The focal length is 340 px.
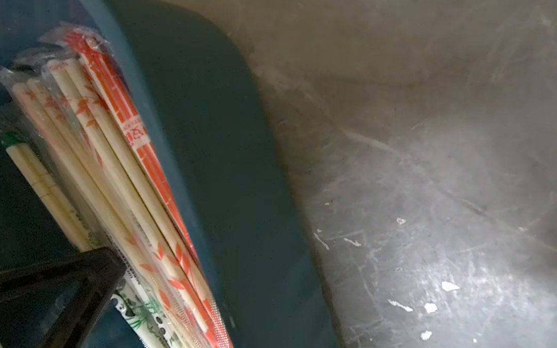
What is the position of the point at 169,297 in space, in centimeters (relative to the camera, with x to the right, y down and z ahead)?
(-5.0, 5.4, 16.5)

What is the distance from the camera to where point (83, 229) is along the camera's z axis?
181 mm

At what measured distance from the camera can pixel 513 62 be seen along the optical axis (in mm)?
103

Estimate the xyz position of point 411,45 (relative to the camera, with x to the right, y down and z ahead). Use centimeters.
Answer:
(4.6, -4.1, 11.8)

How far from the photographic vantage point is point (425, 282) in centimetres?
13.2

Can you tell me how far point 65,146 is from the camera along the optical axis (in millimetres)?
174

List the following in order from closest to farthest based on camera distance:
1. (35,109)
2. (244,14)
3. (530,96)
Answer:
(530,96)
(244,14)
(35,109)

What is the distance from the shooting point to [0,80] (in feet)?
0.569

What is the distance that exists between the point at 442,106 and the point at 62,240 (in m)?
0.204

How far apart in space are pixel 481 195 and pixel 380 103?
48mm

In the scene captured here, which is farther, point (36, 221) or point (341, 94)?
point (36, 221)

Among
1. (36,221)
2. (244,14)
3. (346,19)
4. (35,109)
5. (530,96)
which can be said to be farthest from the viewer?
(36,221)

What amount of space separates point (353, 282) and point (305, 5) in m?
0.108

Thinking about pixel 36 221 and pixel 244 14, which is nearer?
pixel 244 14

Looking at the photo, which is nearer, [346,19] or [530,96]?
[530,96]

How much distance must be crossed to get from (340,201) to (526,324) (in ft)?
0.278

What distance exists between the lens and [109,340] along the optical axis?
7.83 inches

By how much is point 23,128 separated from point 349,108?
157 mm

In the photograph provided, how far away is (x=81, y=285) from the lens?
0.158 meters

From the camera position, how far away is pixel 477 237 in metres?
0.118

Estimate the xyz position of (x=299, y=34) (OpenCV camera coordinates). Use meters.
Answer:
(0.009, -0.050, 0.139)

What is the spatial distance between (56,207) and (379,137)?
0.157m

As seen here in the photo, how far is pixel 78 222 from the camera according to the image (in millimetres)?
182
